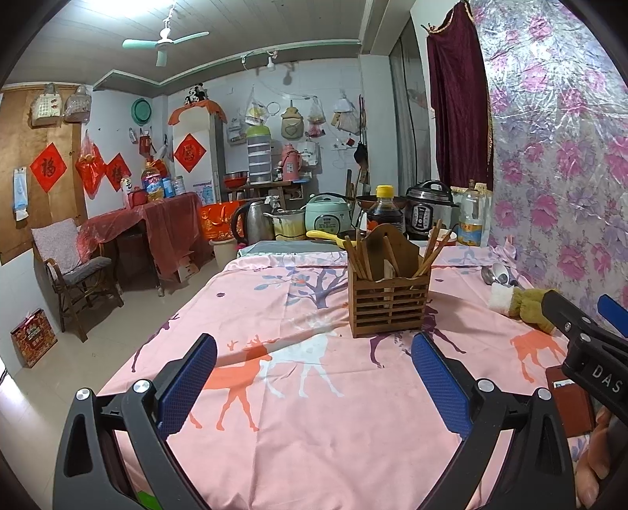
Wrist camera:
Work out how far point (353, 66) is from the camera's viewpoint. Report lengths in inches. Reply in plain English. The distance from the camera to point (353, 66) is 82 inches.
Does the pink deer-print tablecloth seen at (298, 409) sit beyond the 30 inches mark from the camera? no
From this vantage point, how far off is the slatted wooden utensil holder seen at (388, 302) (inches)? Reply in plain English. Along the camera's viewing axis, the slatted wooden utensil holder seen at (388, 302) is 16 inches out.
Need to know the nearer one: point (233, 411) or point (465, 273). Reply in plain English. Of point (465, 273) and point (233, 411), the one nearer the lens is point (233, 411).
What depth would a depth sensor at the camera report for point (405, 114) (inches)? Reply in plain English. The distance from the camera to point (405, 114) is 82 inches.
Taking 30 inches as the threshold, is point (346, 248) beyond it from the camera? no
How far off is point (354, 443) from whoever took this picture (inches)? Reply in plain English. The distance from the camera to point (354, 443) comes out to 9 inches.
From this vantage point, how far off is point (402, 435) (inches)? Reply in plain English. Seen from the camera, point (402, 435) lies at a depth of 9 inches.
